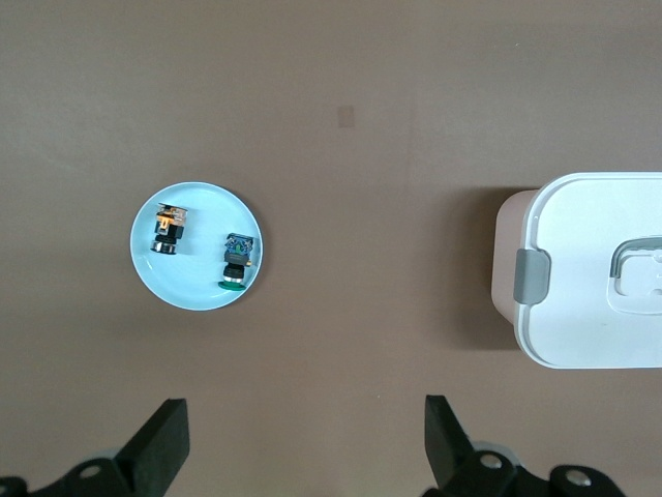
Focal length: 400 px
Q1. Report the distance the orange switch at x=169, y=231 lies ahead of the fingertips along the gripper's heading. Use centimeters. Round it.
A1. About 39 cm

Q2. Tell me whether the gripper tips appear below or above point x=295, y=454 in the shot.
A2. Above

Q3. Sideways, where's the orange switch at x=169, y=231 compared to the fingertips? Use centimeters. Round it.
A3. 22 cm left

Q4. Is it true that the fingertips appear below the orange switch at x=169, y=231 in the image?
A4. Yes

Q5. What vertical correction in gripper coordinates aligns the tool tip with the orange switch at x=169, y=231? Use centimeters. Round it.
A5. 6 cm up

